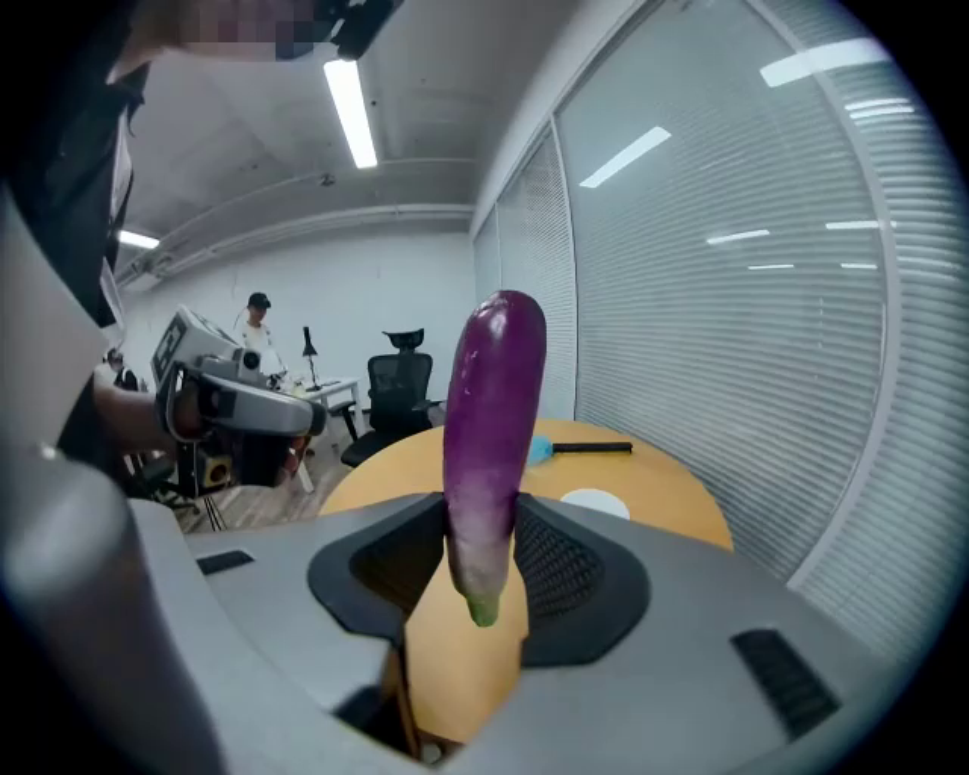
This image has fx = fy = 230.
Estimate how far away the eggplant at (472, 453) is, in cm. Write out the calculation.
Actual size: about 3.9 cm
Edge pixels: (445, 449), (524, 463)
Size in pixels = sqrt((524 - 445)^2 + (463 - 449)^2) = 80 px
Depth = focal length * actual size / size in pixels = 230 * 3.9 / 80 = 11.2 cm
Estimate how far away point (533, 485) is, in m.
0.55
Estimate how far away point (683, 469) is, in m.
0.52
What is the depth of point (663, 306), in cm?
59.7
